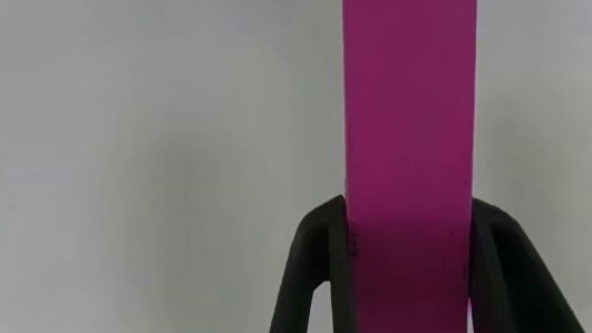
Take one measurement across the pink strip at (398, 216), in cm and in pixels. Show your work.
Physical size ≈ 1.9 cm
Endpoints: (348, 216), (471, 216)
Size in pixels = 471 - 348 = 123 px
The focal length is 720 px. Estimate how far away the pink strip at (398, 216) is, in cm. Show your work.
Depth = focal length · physical size / size in pixels = 720 · 1.9 / 123 = 11.1 cm
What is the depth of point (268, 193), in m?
0.18
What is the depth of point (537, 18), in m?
0.18
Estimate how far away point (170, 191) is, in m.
0.18
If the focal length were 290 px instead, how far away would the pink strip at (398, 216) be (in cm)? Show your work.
Depth = focal length · physical size / size in pixels = 290 · 1.9 / 123 = 4.5 cm
